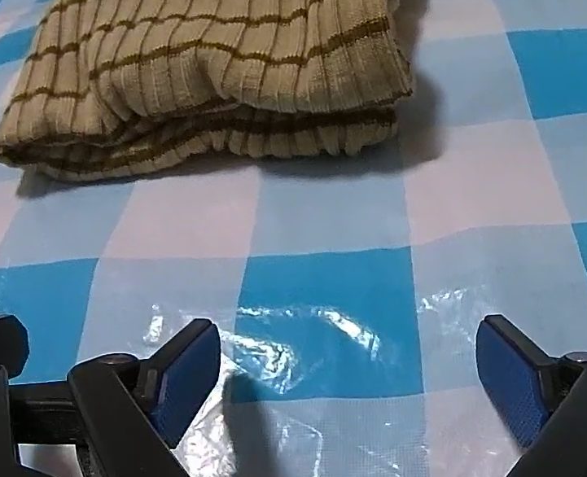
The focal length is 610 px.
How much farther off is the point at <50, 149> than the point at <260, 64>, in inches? 1.4
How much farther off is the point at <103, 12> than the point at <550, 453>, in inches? 7.4
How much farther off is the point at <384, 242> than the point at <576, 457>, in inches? 5.4
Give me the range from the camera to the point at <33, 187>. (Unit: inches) 10.4
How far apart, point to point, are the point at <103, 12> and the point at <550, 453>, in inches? 10.1
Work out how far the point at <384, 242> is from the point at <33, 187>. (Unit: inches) 6.5
